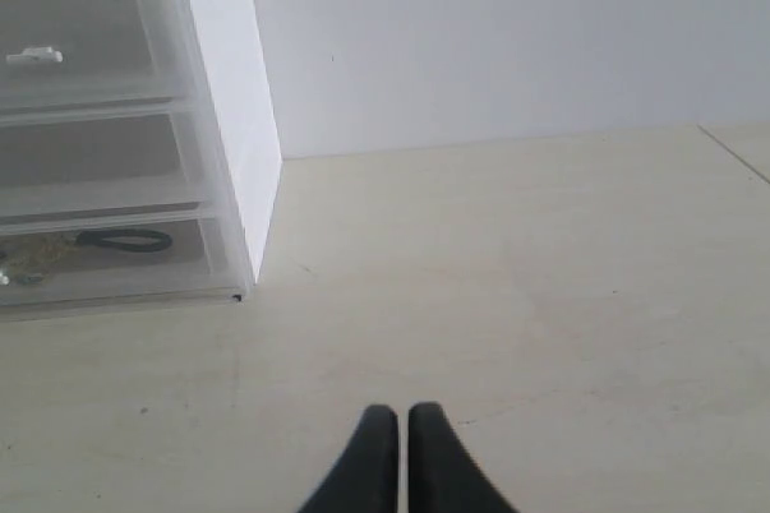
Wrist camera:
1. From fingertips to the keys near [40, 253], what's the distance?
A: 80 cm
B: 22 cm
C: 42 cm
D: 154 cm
C
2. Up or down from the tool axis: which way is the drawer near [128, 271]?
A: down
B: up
A
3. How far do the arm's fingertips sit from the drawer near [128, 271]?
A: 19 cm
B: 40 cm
B
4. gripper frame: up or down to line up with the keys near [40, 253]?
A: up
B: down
B
